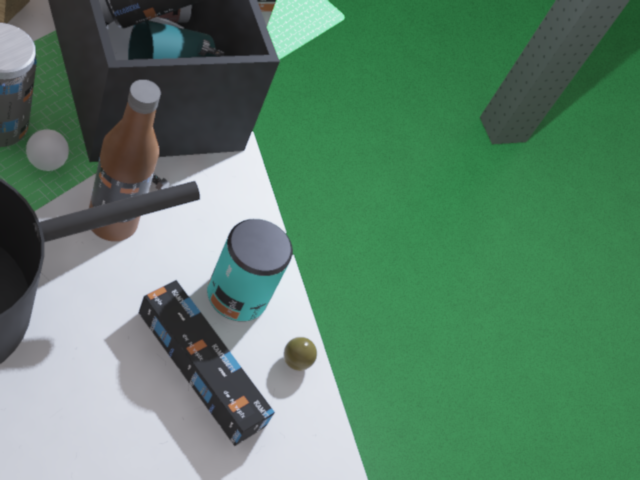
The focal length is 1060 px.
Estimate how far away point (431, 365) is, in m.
2.277
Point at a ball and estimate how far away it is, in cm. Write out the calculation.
Location: (300, 353)
Edges: (292, 338), (307, 368)
Span in pixels = sqrt((307 - 292)^2 + (368 - 338)^2) = 34 px
True span ≈ 3.8 cm
Depth = focal length * true span / span in pixels = 1060 * 3.8 / 34 = 118.5 cm
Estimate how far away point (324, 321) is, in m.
2.257
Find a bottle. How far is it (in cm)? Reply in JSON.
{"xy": [128, 158], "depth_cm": 110.3}
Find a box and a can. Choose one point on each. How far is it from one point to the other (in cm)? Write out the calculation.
Box: at (205, 362), depth ≈ 112.7 cm
Can: at (249, 269), depth ≈ 112.5 cm
Difference in the image plane ≈ 11.0 cm
Depth difference = 112.7 - 112.5 = 0.2 cm
Straight-line distance = sqrt(difference in the image plane^2 + depth difference^2) = sqrt(11.0^2 + 0.2^2) = 11.0 cm
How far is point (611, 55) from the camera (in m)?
3.055
